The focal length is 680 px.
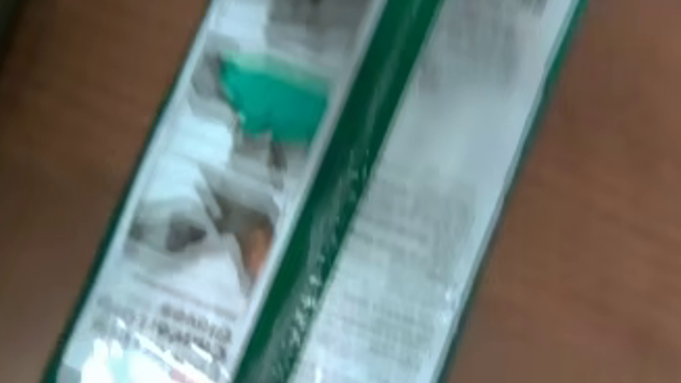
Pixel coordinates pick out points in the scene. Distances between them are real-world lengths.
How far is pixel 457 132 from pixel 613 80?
7.4 cm

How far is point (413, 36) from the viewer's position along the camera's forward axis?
257mm

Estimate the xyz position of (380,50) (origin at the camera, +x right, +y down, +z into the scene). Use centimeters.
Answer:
(1.5, -5.3, 25.6)

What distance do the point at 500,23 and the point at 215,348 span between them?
0.530ft

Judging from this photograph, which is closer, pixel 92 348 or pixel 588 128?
pixel 92 348

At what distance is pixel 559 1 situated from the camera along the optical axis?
264mm

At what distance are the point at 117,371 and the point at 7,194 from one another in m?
0.081

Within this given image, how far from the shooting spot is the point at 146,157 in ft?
0.830

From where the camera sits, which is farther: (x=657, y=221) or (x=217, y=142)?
(x=657, y=221)

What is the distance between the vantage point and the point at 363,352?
24.6cm

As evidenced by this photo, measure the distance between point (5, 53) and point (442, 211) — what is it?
0.180 m

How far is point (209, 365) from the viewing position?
0.243 metres

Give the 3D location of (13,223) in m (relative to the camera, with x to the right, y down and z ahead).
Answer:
(-0.126, 0.012, 0.254)

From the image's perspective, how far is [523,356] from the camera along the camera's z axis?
264 millimetres

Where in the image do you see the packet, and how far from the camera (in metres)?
[348,171], 0.250 metres

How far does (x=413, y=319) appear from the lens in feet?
0.815

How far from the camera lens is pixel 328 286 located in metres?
0.247
